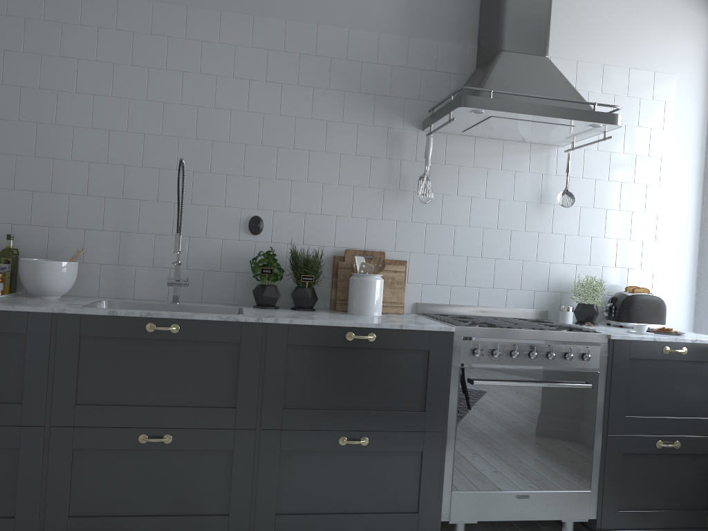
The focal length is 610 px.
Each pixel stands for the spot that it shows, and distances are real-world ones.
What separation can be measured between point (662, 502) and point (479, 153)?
78.7 inches

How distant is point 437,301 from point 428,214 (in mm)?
479

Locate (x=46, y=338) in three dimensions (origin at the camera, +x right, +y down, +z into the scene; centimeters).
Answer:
(-122, 29, 244)

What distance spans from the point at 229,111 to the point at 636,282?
8.26 feet

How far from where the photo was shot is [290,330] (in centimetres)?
262

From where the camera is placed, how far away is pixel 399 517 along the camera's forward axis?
8.95 ft

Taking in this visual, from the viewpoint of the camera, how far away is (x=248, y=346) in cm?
259

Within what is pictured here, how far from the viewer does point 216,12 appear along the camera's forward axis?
314 cm

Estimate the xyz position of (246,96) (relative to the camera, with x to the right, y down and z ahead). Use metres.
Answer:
(-0.56, -0.87, 3.17)

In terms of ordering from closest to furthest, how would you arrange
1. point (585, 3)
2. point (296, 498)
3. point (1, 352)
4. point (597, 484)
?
point (1, 352) < point (296, 498) < point (597, 484) < point (585, 3)

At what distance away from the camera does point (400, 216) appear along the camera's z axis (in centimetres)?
334

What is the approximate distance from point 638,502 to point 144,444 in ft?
7.59

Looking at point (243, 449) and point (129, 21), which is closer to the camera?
point (243, 449)

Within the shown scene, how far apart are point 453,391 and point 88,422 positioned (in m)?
1.55

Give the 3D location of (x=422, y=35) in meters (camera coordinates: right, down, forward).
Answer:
(0.38, -1.25, 3.34)

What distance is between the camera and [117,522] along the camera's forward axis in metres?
2.50

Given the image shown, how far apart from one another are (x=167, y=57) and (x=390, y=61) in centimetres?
116

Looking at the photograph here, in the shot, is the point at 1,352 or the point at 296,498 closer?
the point at 1,352

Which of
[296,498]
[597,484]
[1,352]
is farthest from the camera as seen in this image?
[597,484]

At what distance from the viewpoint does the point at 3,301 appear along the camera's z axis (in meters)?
2.54

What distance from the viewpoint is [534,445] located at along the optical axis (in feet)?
9.34

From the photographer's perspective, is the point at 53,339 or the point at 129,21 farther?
the point at 129,21

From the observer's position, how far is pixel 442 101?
3.05 meters
